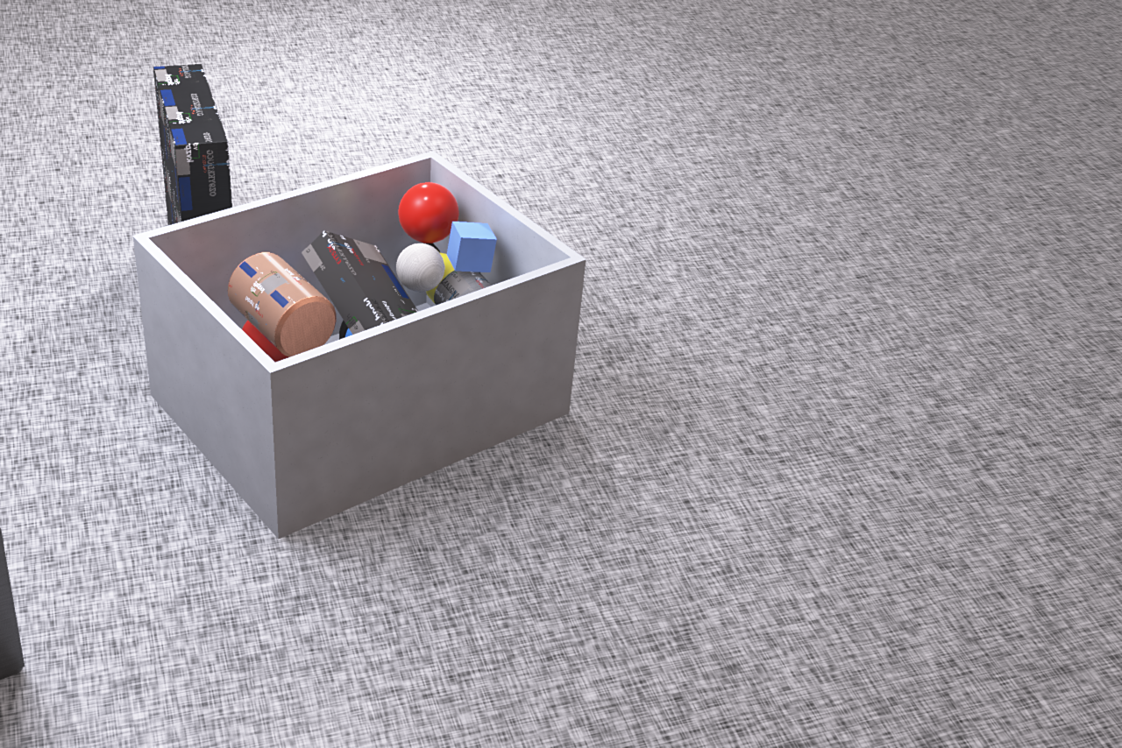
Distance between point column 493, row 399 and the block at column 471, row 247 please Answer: About 0.6 ft, straight-line.
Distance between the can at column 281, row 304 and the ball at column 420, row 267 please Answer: About 0.7 ft, straight-line.
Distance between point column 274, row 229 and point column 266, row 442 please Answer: About 1.1 ft, straight-line.
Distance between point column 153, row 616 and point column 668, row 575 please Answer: About 1.7 ft, straight-line.
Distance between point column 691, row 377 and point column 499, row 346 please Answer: About 1.1 ft, straight-line.
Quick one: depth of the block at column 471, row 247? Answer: It's about 5.4 ft away.
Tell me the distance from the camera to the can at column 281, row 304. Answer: 4.8 ft from the camera.
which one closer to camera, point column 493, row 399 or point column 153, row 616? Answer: Point column 153, row 616 is in front.
